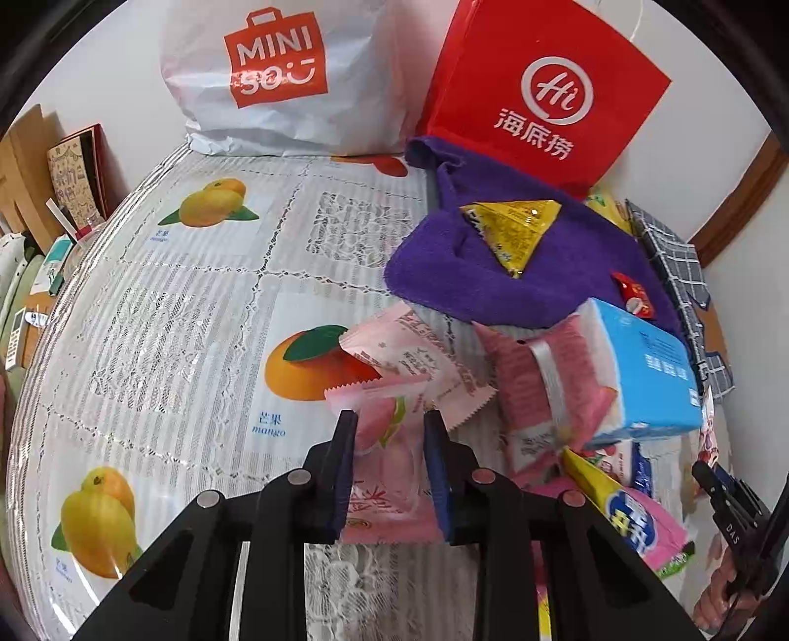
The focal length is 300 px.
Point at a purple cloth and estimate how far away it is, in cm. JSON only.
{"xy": [445, 267], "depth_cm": 17.3}
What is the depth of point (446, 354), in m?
0.161
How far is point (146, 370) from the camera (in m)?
0.129
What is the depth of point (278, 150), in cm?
24.8
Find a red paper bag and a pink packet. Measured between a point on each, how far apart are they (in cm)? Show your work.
Red paper bag: at (519, 101), depth ≈ 22.0 cm
Pink packet: at (395, 341), depth ≈ 15.8 cm
Gap in the image plane ≈ 28.4 cm
Depth gap = 22.0 - 15.8 = 6.2 cm
Distance = √(gap in the image plane² + depth gap²) = √(28.4² + 6.2²) = 29.1 cm
